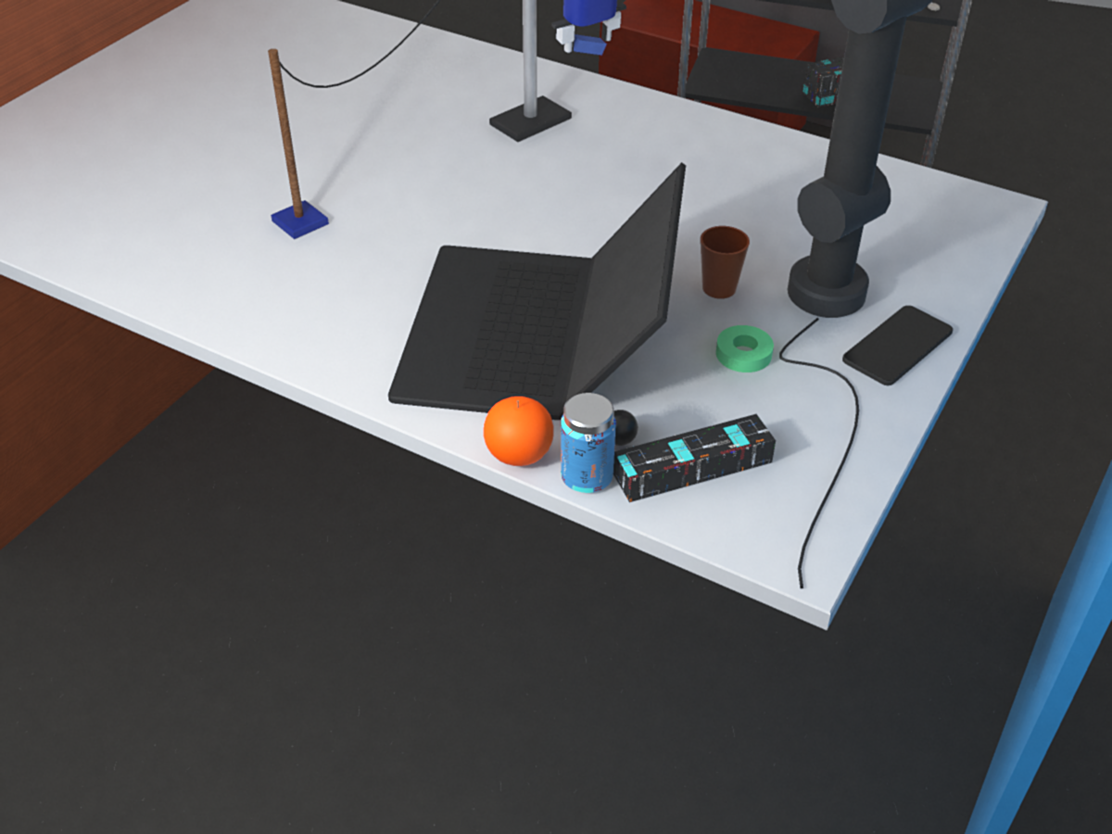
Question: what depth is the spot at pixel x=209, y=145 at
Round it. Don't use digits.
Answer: Two hundred centimetres.

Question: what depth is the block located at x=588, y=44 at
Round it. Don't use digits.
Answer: One hundred eighty-nine centimetres.

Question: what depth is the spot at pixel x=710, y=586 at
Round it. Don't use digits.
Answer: Two hundred thirty-eight centimetres.

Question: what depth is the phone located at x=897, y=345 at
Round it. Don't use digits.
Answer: One hundred sixty-four centimetres.

